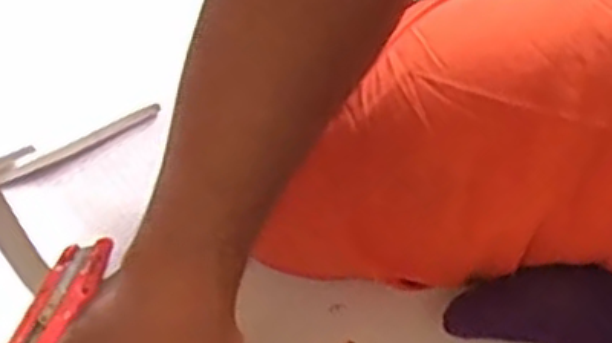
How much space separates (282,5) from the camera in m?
0.391

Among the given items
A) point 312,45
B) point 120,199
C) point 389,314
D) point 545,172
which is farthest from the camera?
point 120,199

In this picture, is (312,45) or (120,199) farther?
(120,199)

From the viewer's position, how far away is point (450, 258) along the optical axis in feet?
1.691

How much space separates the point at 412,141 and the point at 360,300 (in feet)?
0.495

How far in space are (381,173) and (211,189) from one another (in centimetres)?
12.4

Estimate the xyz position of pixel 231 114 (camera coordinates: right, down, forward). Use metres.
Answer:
(-0.032, -0.025, 0.400)

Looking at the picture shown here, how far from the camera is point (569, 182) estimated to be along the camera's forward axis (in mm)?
476

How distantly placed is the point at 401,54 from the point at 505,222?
0.110m

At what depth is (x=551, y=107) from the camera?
18.24 inches

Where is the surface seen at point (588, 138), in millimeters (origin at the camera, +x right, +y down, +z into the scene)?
(150, -17, 465)

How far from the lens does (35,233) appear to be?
2.152 ft

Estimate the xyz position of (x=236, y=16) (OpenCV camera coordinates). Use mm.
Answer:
(-30, -68, 398)

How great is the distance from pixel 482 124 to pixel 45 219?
338mm

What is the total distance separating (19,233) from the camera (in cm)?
69.2

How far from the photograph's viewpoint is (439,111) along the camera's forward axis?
0.484m

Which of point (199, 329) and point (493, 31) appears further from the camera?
point (493, 31)

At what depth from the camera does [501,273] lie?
528 mm

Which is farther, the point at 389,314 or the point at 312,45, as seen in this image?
the point at 389,314

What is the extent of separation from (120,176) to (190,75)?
0.281 meters

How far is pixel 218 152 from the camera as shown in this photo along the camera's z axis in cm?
40.3

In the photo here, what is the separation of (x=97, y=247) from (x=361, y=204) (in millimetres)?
205

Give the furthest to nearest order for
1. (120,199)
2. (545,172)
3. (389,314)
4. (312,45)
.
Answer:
1. (120,199)
2. (389,314)
3. (545,172)
4. (312,45)
